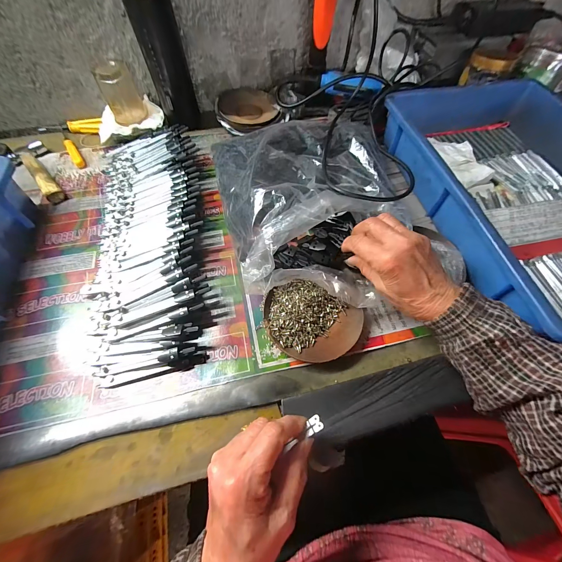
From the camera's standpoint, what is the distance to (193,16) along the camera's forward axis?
423mm

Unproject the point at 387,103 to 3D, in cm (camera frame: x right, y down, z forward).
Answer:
(17.6, -29.4, 43.2)

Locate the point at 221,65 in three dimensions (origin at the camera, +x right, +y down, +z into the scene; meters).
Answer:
(-0.111, -0.403, 0.487)

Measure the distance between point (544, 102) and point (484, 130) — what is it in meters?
0.085

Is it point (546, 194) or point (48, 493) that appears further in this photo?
point (546, 194)

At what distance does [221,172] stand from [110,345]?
0.279m

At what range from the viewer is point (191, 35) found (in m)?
0.442

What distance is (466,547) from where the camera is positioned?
304 millimetres

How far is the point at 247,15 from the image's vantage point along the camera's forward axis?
0.441 meters

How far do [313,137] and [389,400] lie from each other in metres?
0.376

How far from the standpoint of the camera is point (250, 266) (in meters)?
0.302

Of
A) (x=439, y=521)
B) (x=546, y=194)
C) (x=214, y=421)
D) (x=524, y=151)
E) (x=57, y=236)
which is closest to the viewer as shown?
(x=214, y=421)

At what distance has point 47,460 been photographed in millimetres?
250

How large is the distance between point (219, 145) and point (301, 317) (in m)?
0.308

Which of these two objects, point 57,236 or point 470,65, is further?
point 470,65

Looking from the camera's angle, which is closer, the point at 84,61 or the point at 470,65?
the point at 84,61

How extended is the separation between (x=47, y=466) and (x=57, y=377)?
84 mm

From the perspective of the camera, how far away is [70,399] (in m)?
0.278

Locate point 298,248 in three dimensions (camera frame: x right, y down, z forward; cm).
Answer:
(2.5, -4.5, 36.5)

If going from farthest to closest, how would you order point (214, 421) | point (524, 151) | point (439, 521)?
point (524, 151) > point (439, 521) > point (214, 421)

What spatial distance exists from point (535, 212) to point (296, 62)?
0.491 metres

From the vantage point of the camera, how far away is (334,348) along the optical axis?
0.967 feet

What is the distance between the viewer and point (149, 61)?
41.1 cm
